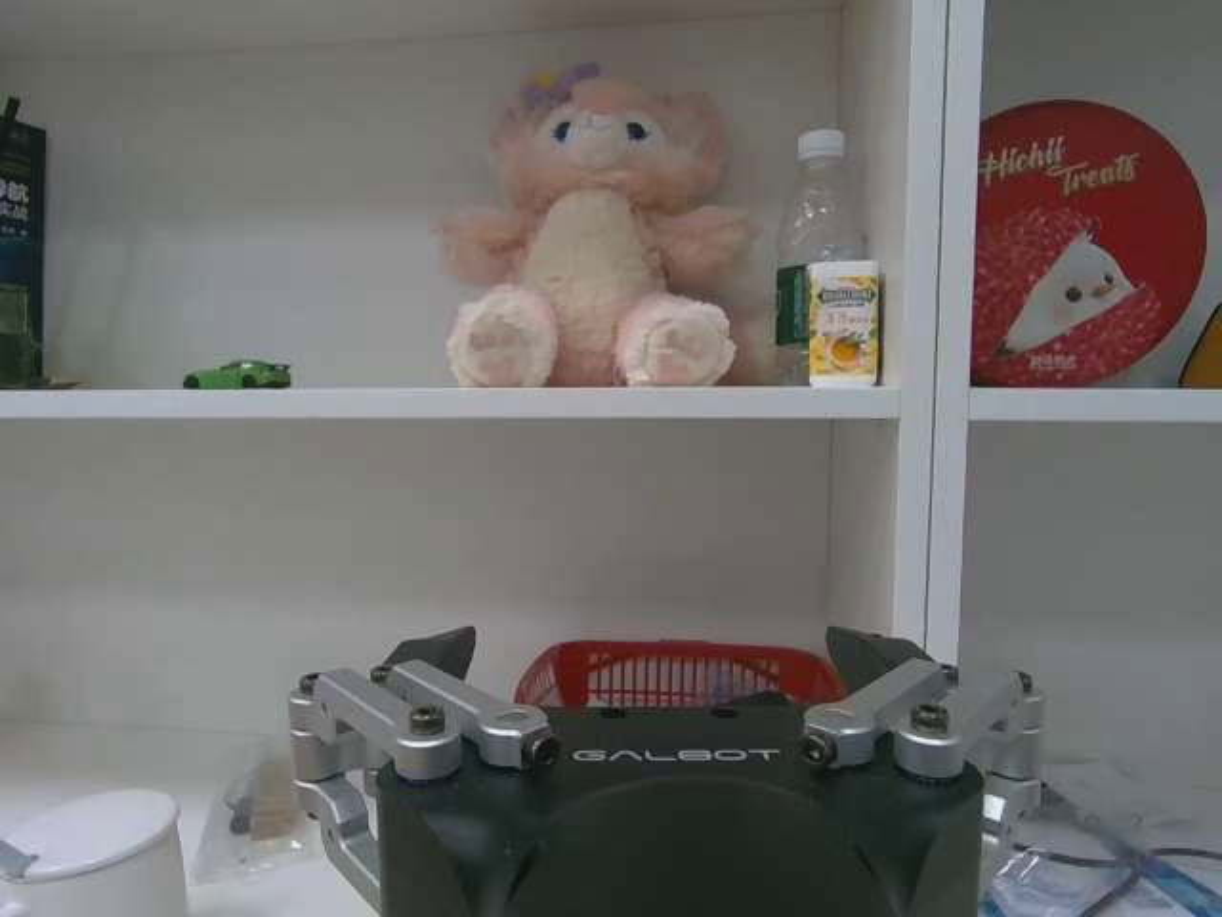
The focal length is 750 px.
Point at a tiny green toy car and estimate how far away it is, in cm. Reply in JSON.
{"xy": [239, 373], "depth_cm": 57.4}
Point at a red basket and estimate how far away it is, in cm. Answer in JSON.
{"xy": [678, 673], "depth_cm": 69.2}
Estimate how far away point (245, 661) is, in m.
0.759
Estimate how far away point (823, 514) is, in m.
0.679
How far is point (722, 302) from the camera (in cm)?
63.3
